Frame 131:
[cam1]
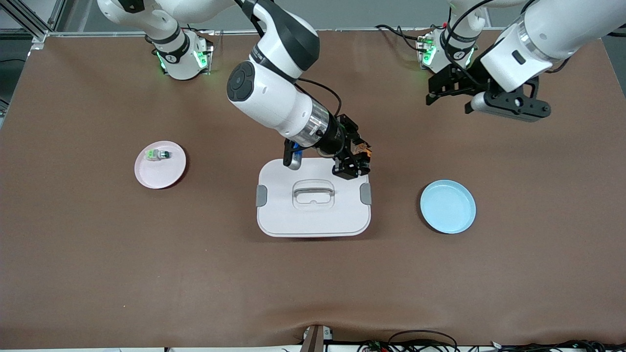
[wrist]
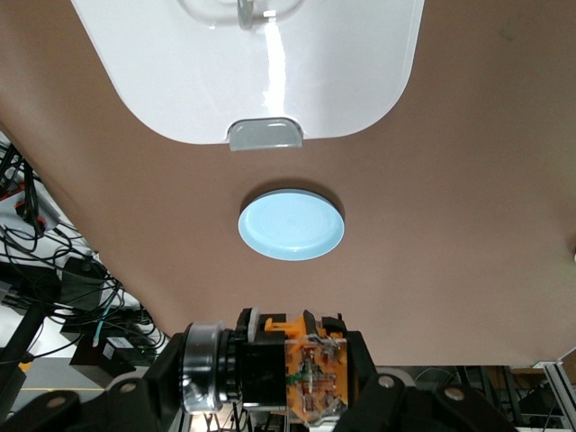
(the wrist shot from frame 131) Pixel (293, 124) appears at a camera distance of 30.0 centimeters.
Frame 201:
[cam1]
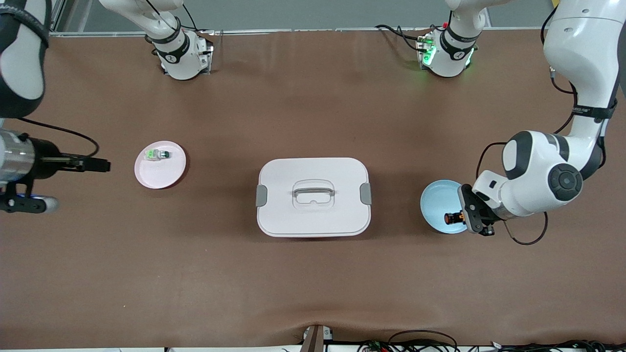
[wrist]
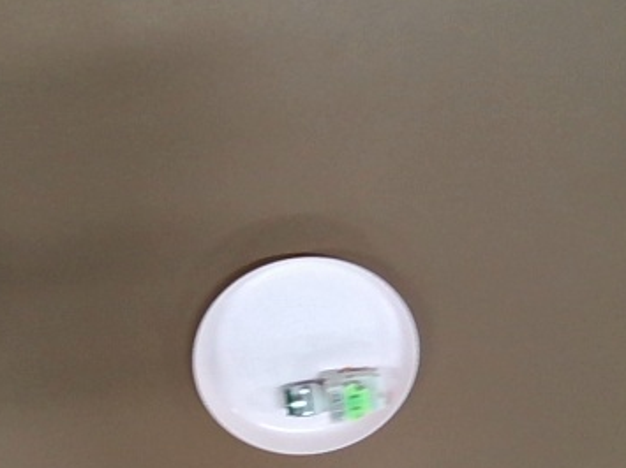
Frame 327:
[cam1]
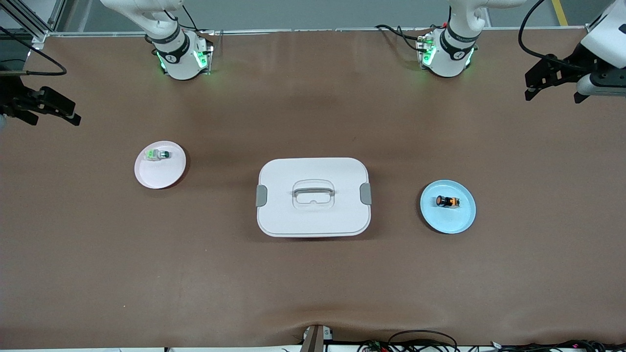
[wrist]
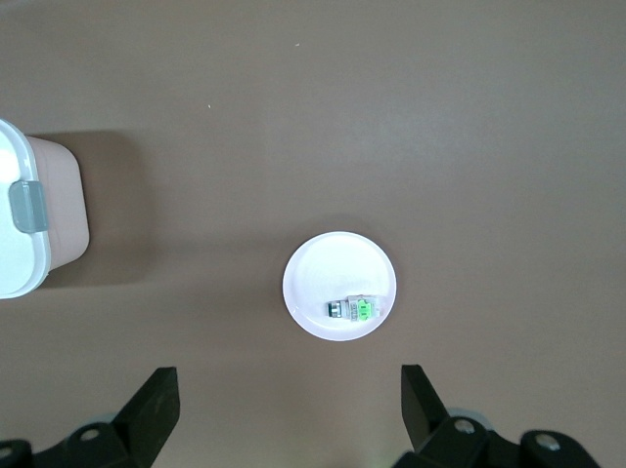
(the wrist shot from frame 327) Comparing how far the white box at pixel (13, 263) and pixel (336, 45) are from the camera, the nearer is the white box at pixel (13, 263).
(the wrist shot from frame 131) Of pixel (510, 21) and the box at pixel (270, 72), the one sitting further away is pixel (510, 21).
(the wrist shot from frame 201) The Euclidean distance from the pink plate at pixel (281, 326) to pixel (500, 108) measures 23.5 centimeters.
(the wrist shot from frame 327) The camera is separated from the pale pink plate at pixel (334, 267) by 62.4 centimeters.
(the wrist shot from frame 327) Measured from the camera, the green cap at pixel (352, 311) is 61.2 centimeters away.
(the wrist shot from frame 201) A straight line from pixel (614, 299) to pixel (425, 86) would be 24.5 centimeters long.
